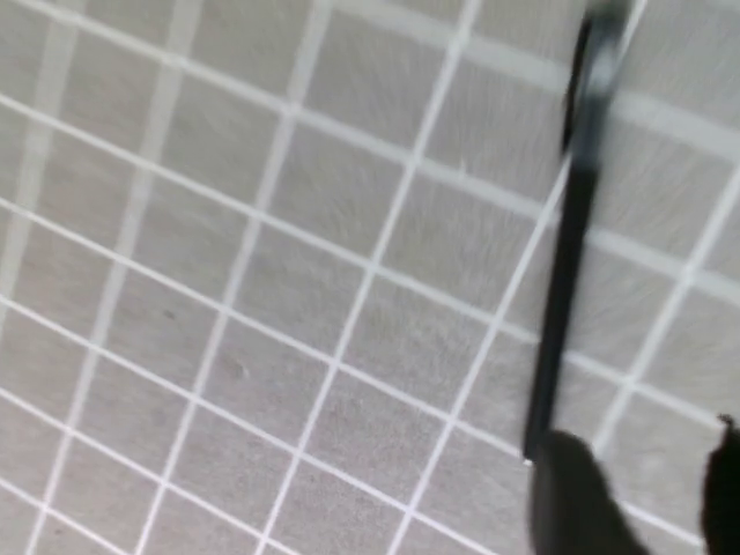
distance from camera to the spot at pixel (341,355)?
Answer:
27.2 centimeters
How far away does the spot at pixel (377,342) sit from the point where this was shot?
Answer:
27.0 centimeters
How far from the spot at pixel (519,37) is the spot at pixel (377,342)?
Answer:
12.0 centimeters
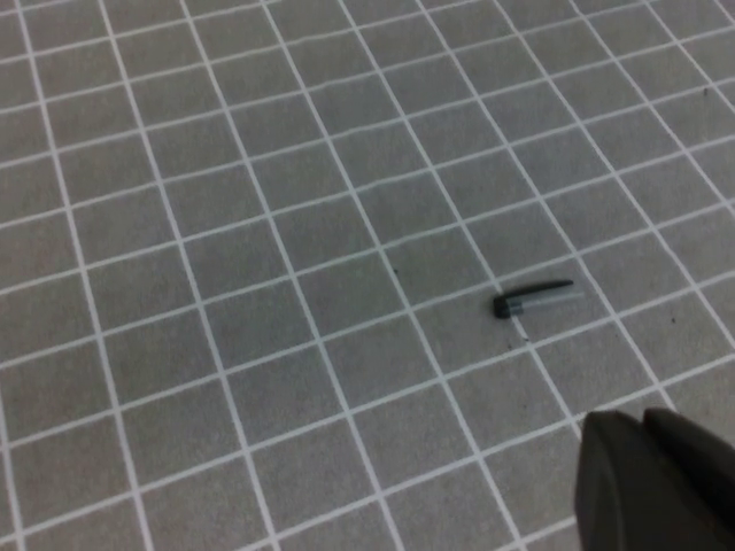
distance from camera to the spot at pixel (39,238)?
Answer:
35.2 centimeters
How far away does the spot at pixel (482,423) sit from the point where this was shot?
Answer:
32.9 centimeters
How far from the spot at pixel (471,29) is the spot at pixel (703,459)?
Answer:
41.0 centimeters
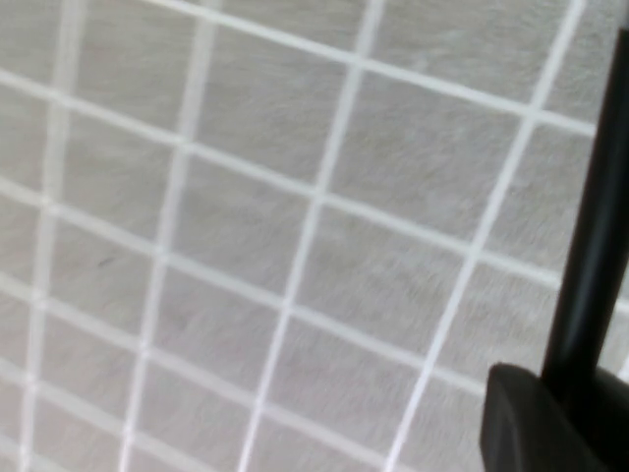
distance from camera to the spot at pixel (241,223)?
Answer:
20.0 centimeters
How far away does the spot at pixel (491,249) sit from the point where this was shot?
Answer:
17.5 centimeters
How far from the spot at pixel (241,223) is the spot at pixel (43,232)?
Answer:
8.2 centimeters
